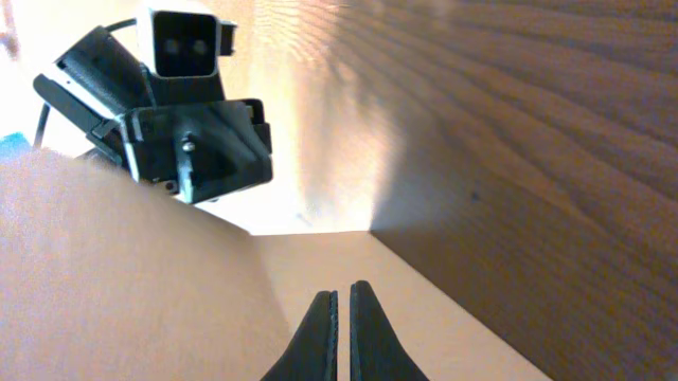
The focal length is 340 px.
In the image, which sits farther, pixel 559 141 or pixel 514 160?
pixel 514 160

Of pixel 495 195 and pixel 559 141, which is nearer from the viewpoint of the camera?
pixel 559 141

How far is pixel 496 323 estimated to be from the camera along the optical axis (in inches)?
6.71

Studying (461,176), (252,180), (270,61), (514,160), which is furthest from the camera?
(270,61)

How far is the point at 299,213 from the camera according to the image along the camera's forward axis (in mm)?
484

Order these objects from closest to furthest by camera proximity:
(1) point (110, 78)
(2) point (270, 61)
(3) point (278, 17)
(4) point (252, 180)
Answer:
(4) point (252, 180), (1) point (110, 78), (3) point (278, 17), (2) point (270, 61)

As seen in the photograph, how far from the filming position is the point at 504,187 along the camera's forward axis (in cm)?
16.5

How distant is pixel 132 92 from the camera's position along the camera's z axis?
10.37 inches

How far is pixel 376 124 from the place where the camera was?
279 mm

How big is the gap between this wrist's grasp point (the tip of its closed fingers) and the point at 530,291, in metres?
0.10

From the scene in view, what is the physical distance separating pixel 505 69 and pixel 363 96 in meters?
0.15

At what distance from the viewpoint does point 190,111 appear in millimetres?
221

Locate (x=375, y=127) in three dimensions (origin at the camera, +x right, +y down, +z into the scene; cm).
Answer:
(3.2, -5.0, 28.1)

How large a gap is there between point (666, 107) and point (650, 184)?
0.97 inches

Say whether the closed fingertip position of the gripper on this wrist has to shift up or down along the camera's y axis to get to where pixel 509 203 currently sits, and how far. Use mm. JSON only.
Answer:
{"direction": "up", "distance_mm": 28}

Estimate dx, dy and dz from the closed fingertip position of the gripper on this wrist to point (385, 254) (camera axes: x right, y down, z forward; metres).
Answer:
(0.036, 0.013, 0.156)

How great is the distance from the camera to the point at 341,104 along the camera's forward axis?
34.5 cm

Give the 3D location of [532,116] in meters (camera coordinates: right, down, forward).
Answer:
(0.087, -0.032, 0.151)

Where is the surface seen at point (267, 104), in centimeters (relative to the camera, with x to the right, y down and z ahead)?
(-13.5, -16.8, 68.1)

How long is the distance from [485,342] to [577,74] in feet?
0.41

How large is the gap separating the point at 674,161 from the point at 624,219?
23 mm

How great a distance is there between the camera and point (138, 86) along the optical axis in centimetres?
26.5

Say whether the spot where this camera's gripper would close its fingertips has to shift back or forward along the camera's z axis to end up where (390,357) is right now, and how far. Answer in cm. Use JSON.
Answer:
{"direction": "back", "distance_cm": 3.2}

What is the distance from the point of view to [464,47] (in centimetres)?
18.8

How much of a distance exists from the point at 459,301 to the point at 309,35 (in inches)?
14.49

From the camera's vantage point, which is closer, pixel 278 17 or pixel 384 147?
pixel 384 147
